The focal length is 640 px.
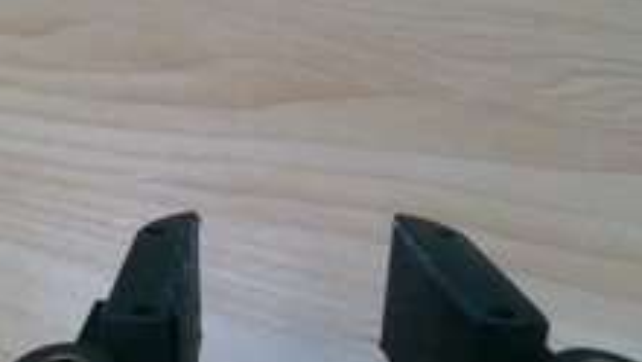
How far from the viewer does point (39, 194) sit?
0.152m

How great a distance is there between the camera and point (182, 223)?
0.094 metres

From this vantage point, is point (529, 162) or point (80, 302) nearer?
point (80, 302)

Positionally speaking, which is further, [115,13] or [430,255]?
[115,13]

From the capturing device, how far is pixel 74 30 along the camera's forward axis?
20.0 cm

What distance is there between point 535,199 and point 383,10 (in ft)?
0.278

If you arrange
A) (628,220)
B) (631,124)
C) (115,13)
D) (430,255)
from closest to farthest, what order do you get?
(430,255) < (628,220) < (631,124) < (115,13)

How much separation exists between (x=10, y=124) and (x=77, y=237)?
0.048 metres

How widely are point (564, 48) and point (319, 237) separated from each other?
0.337 ft

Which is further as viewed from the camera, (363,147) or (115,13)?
(115,13)

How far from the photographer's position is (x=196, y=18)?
20.6cm

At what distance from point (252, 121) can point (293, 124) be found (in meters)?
0.011

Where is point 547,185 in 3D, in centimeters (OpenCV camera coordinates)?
(5.4, 0.2, 16.2)

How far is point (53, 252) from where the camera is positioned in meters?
0.141

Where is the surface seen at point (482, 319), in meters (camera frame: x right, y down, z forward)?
(0.018, 0.015, 0.071)

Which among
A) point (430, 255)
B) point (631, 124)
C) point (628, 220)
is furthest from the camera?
point (631, 124)

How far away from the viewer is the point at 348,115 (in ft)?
0.581

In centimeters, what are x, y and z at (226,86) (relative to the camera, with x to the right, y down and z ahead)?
(-2.8, -2.7, 18.4)

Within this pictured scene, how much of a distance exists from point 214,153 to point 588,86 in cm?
10.5

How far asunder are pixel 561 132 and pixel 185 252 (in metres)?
0.122

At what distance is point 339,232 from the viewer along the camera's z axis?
0.149 m

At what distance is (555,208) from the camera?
0.516 feet

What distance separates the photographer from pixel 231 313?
0.132m
